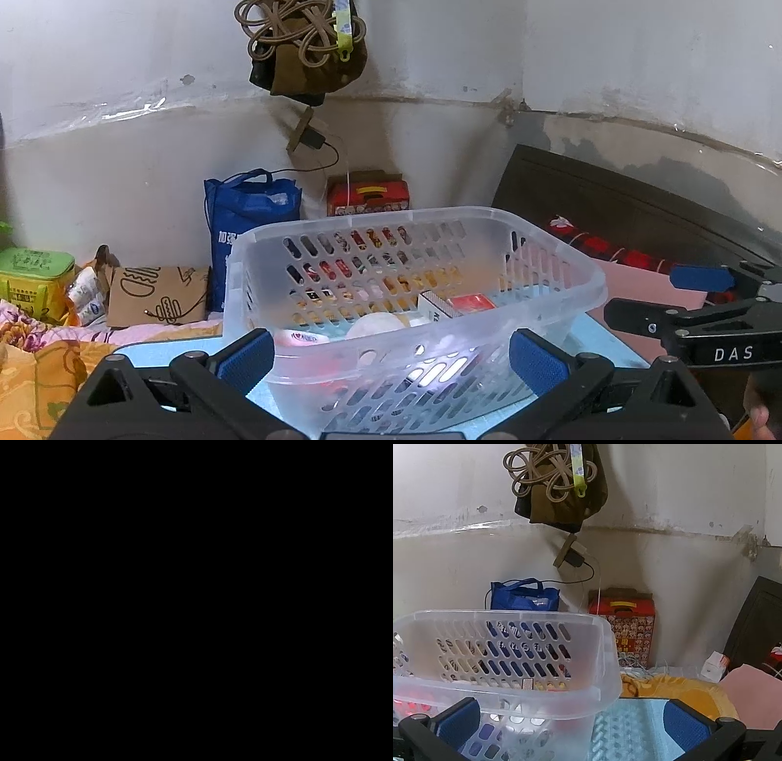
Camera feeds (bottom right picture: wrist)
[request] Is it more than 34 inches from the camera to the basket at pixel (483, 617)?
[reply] Nope.
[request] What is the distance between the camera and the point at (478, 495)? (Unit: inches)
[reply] Approximately 39.2 inches.
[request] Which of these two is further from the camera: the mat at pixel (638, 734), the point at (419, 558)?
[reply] The point at (419, 558).
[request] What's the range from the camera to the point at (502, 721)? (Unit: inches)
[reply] Approximately 7.9 inches.
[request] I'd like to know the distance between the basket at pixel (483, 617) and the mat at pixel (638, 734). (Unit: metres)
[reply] Approximately 0.248 metres.
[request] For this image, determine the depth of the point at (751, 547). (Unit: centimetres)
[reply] Approximately 113.0 centimetres.
